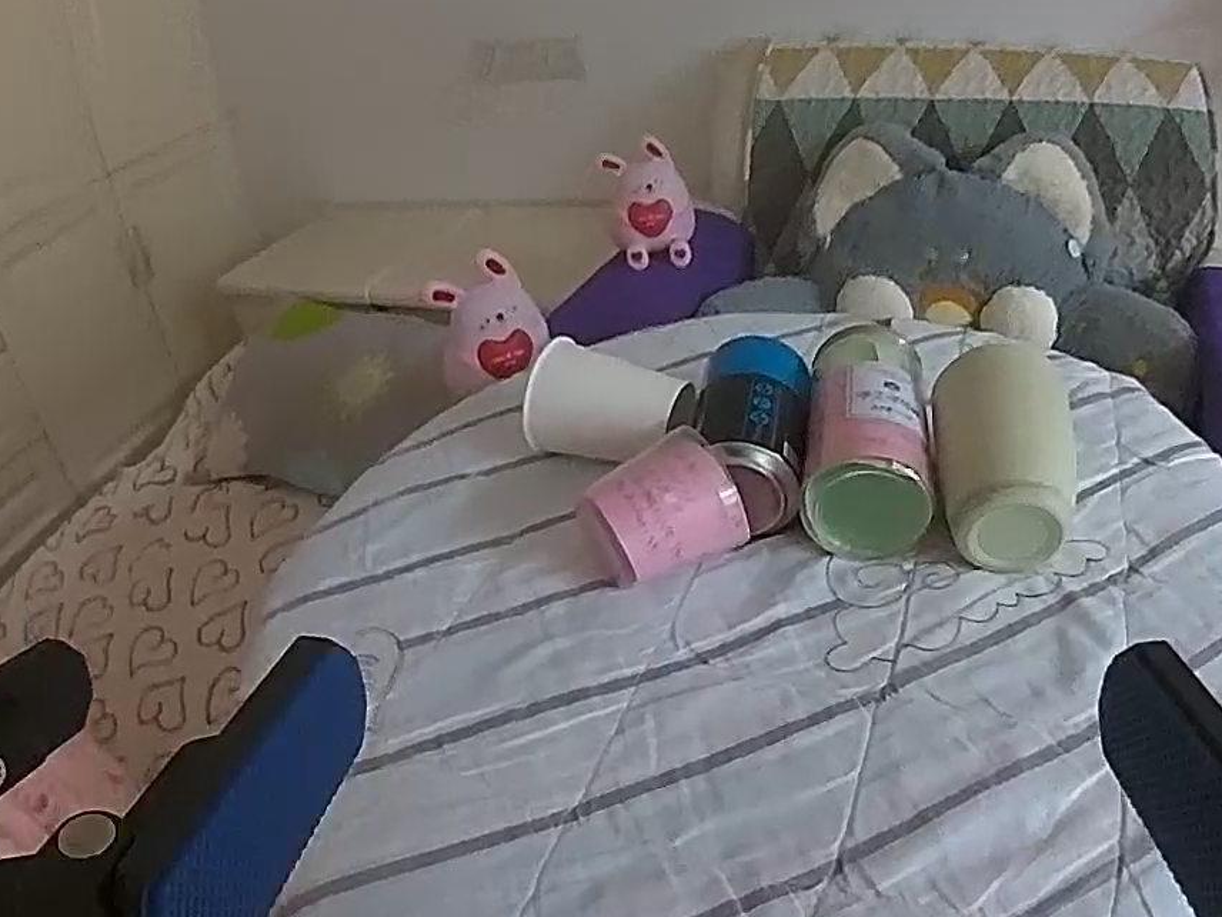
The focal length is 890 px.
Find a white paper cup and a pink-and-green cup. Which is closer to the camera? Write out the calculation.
White paper cup: at (601, 400), depth ≈ 50.6 cm
Pink-and-green cup: at (864, 449), depth ≈ 42.3 cm
Compare the depths: 42.3 < 50.6
Closer: pink-and-green cup
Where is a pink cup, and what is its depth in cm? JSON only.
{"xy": [667, 514], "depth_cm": 42.4}
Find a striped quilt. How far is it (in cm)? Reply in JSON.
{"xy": [745, 777], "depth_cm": 33.9}
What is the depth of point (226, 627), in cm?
102.1
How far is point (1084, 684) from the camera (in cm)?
35.4
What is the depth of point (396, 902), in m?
0.29
